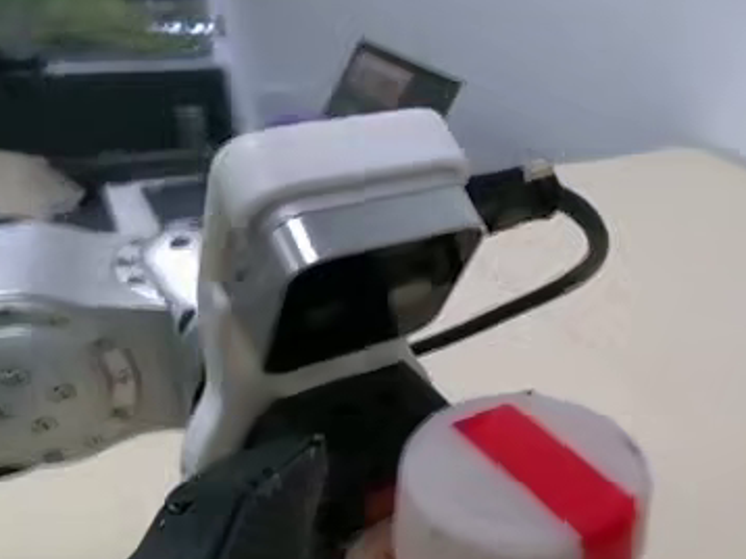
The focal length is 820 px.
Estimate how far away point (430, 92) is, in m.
1.11
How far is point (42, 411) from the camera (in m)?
0.23
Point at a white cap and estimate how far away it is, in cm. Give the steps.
Pixel: (524, 491)
Endpoints: (397, 505), (642, 539)
Size in the image = sqrt((642 - 397)^2 + (539 - 505)^2) = 247 px
Real size: about 3.7 cm
Distance from the camera = focal length * real size / size in the image = 820 * 3.7 / 247 = 12.3 cm
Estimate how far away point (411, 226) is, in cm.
15.1
